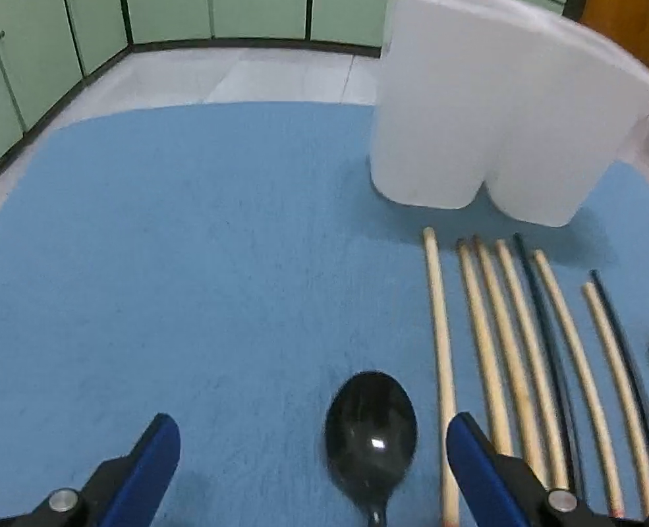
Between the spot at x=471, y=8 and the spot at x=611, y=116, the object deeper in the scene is the spot at x=611, y=116.
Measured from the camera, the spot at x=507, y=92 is one hundred sixty-six millimetres away.
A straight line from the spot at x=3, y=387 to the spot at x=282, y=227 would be one hundred sixty-six millimetres long.
